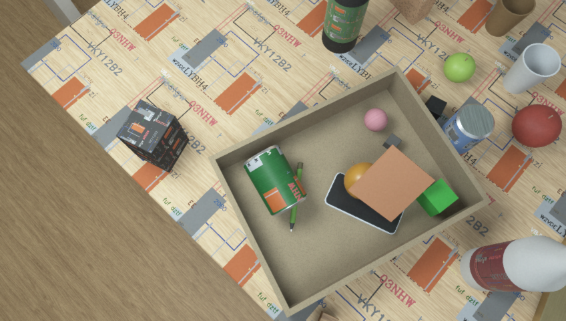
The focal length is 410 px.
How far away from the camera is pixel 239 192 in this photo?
77.8cm

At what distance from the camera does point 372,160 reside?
800mm

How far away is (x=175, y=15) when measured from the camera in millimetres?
899

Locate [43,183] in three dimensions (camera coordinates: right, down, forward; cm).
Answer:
(-92.9, 8.9, 158.0)

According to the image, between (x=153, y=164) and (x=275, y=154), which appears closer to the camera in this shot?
(x=275, y=154)

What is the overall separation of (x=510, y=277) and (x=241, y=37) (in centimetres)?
67.2

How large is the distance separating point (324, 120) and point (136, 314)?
1065 mm

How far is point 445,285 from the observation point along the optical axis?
0.734 m

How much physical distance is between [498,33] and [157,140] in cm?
74.2

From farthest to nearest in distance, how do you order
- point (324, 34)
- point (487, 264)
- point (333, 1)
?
1. point (324, 34)
2. point (333, 1)
3. point (487, 264)

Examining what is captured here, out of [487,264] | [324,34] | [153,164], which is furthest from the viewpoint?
[324,34]

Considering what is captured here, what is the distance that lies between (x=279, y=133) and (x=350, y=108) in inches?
6.58

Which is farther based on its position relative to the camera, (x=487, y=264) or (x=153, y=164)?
(x=153, y=164)

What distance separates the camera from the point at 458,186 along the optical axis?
763mm

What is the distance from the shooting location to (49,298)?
145.5 centimetres

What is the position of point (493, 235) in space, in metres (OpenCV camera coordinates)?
(0.393, 0.140, 0.761)

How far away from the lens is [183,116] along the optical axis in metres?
0.827

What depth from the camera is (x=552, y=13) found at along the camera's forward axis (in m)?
0.911

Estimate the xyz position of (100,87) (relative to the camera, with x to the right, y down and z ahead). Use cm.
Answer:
(-37.8, -15.1, 84.5)

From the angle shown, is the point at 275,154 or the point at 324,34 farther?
the point at 324,34

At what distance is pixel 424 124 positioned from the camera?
771 mm

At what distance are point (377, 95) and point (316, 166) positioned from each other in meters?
0.200

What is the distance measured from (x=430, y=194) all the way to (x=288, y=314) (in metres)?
0.327
